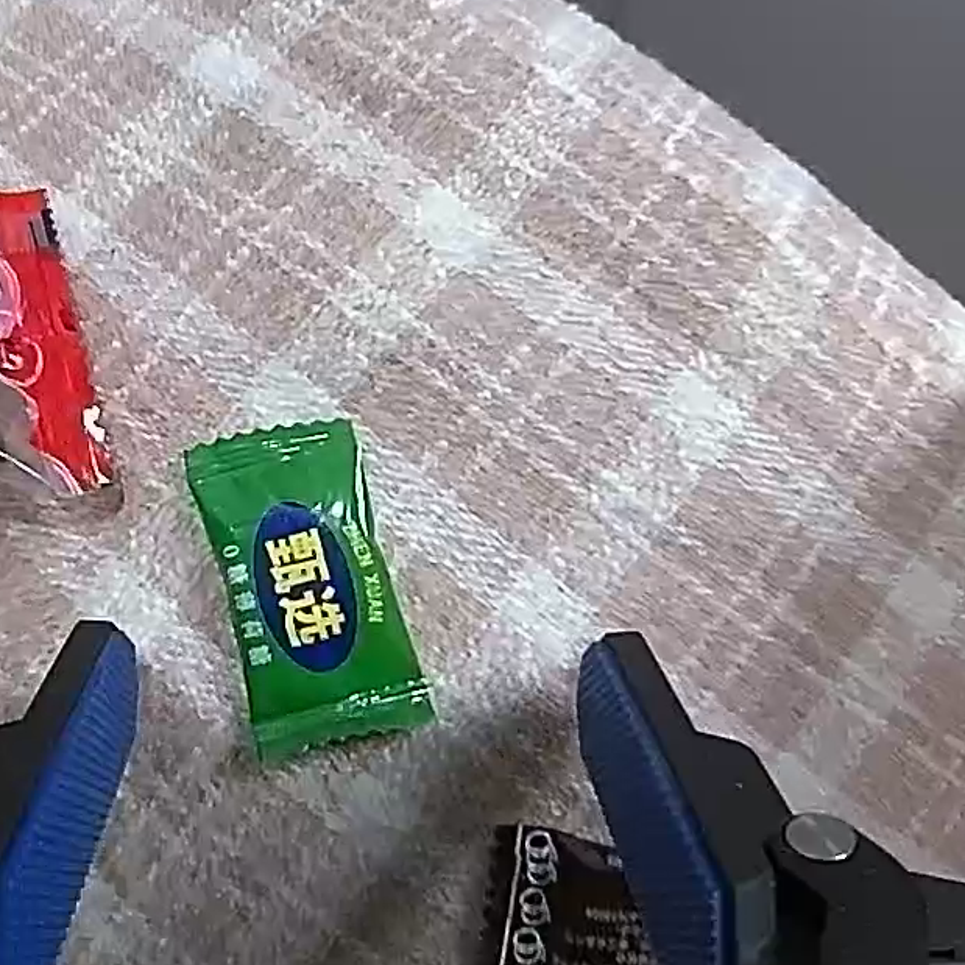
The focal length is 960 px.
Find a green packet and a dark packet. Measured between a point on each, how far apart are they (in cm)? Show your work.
Green packet: at (329, 660), depth ≈ 12.5 cm
Dark packet: at (563, 942), depth ≈ 11.1 cm
Difference across the image ≈ 4.9 cm
Depth difference = 12.5 - 11.1 = 1.4 cm
Straight-line distance = √(difference across the image² + depth difference²) = √(4.9² + 1.4²) = 5.1 cm
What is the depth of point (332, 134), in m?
0.150
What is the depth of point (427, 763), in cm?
12.5
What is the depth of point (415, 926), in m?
0.118
